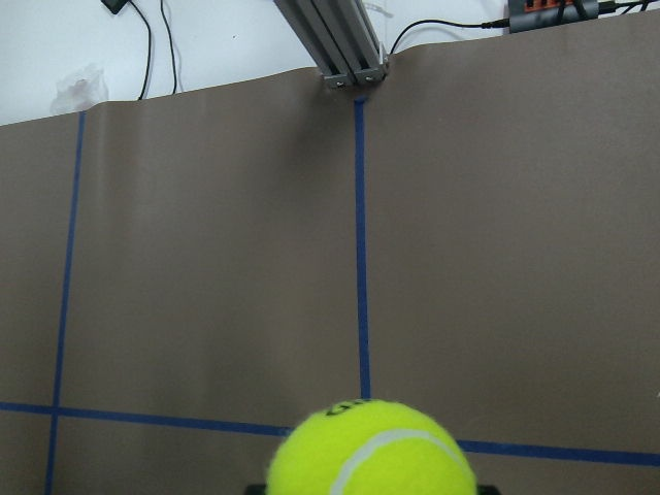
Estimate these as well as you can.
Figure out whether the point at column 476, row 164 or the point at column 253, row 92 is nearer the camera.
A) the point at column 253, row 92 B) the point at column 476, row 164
B
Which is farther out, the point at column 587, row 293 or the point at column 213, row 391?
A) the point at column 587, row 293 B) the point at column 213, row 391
B
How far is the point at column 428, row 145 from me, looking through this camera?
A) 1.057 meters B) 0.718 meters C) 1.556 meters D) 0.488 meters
D
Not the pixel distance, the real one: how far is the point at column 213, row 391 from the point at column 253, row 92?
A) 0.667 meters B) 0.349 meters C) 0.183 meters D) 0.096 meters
B
